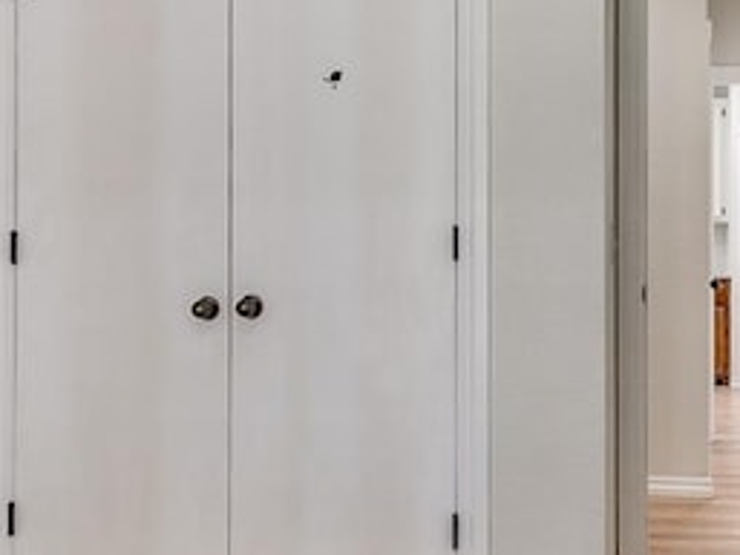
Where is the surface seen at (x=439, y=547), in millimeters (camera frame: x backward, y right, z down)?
(-3046, 172, 673)

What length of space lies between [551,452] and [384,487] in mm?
428

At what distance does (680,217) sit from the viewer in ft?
16.4

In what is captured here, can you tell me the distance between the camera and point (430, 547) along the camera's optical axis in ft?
10.0

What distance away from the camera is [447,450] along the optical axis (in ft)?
9.97

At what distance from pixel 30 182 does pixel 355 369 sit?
1.00m

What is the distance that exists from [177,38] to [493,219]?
0.95 metres

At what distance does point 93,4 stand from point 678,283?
283 centimetres

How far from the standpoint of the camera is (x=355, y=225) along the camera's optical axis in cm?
305

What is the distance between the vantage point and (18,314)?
321cm

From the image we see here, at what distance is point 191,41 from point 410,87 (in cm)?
59

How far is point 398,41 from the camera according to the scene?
301 cm

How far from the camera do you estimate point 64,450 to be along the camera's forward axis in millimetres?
3197

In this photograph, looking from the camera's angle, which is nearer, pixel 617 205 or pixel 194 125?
pixel 194 125

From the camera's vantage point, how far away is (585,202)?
2.94 metres

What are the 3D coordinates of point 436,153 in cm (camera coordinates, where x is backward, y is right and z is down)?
(-301, 17, -31)

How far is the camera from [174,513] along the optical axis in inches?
124

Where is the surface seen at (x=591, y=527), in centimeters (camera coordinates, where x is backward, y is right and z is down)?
(-297, 54, 61)

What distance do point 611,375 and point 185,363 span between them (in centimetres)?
115
